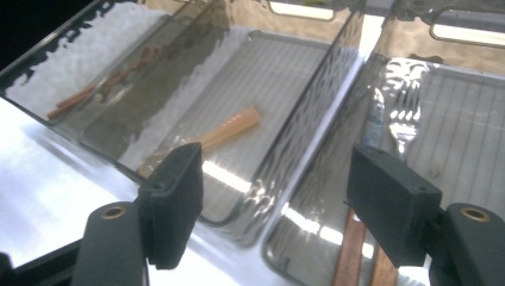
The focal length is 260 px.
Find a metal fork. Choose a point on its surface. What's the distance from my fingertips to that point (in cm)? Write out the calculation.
Where the fingertips would meet: pixel (272, 158), depth ≈ 11.2 cm
Metal fork: pixel (405, 113), depth ≈ 24.5 cm
Forward = object depth - fingertip depth = 24.5 - 11.2 = 13.3 cm
Right of the fingertips ≈ 13.7 cm
Down from the fingertips ≈ -3.4 cm
Total distance = √(forward² + right² + down²) = √(13.3² + 13.7² + (-3.4)²) = 19.4 cm
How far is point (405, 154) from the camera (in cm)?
22.3
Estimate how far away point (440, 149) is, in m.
0.220
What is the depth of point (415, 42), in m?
0.264
